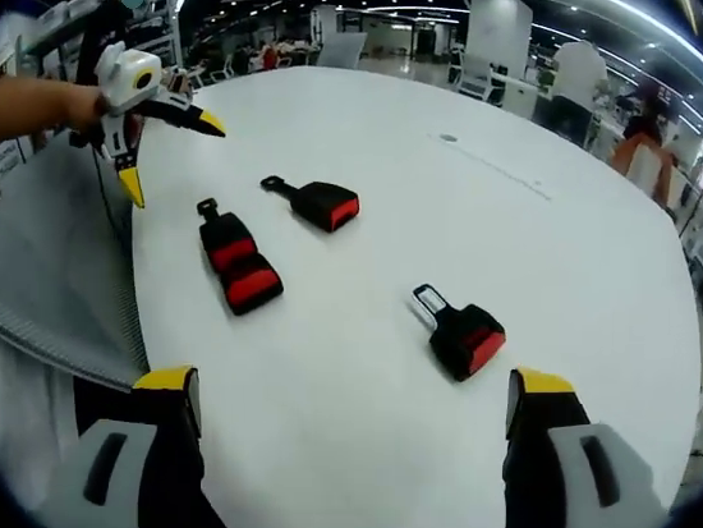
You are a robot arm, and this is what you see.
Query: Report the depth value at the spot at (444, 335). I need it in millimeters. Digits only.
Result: 204
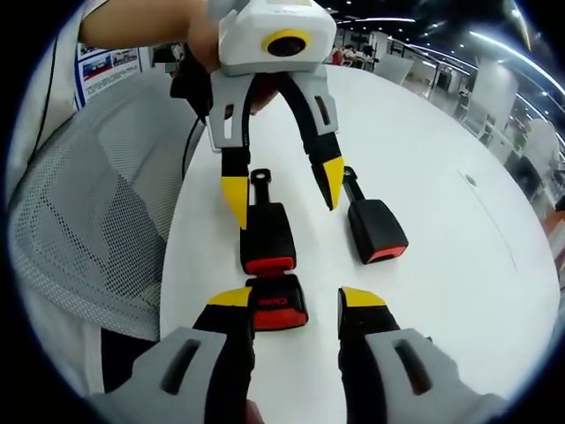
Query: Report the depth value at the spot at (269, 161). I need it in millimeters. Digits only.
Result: 298
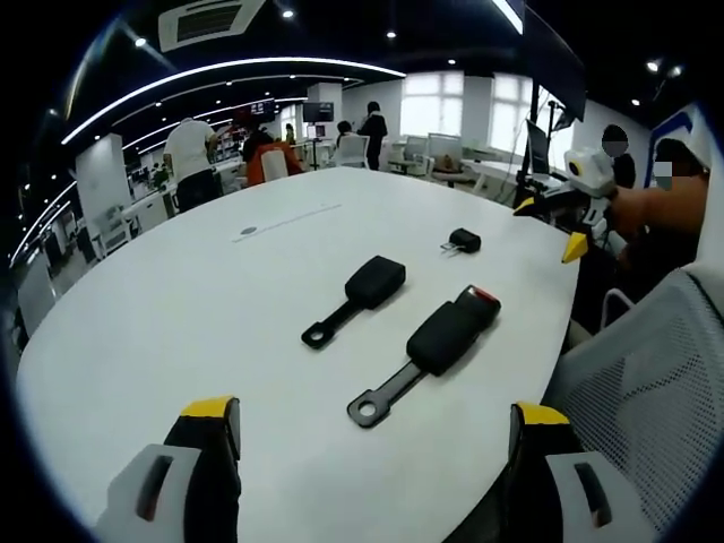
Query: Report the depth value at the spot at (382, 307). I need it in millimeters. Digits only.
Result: 285
